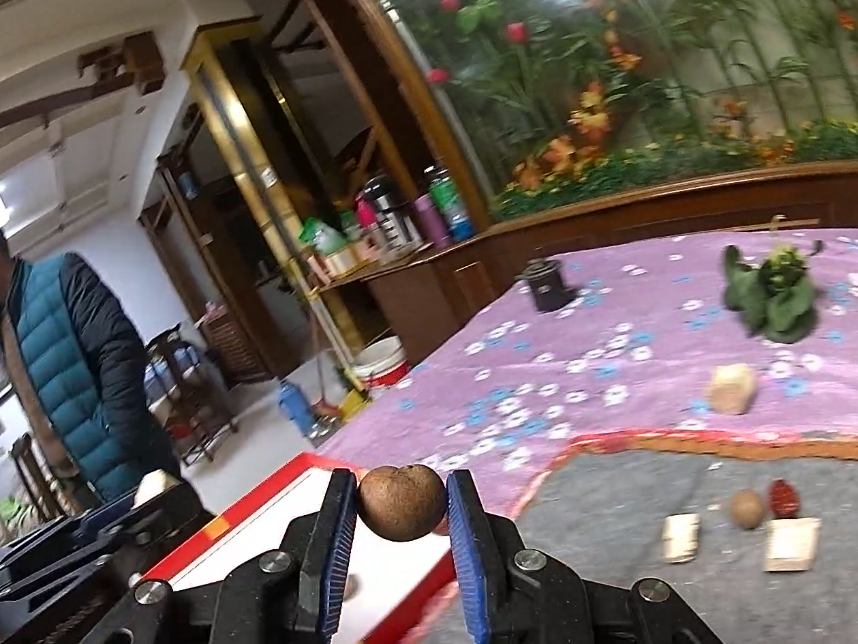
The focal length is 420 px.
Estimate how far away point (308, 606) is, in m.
0.067
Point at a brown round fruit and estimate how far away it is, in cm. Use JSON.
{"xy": [403, 501], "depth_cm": 10.8}
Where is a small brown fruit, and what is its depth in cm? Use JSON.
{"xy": [747, 508], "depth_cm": 16.5}
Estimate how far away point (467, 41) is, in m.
1.158
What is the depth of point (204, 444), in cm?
304.3
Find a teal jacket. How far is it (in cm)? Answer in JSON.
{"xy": [74, 375], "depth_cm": 71.4}
